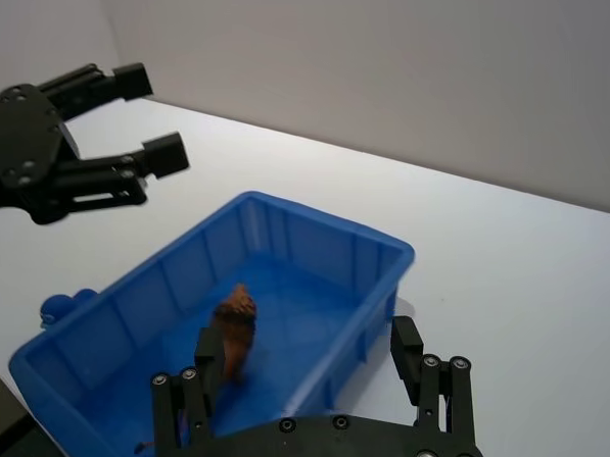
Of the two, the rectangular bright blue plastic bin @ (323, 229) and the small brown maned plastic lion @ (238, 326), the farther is the rectangular bright blue plastic bin.
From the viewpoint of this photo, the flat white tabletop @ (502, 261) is 401 mm away.
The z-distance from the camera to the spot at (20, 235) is 488 mm.
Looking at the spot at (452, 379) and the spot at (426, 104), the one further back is the spot at (426, 104).
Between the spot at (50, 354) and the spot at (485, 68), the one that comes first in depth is the spot at (50, 354).
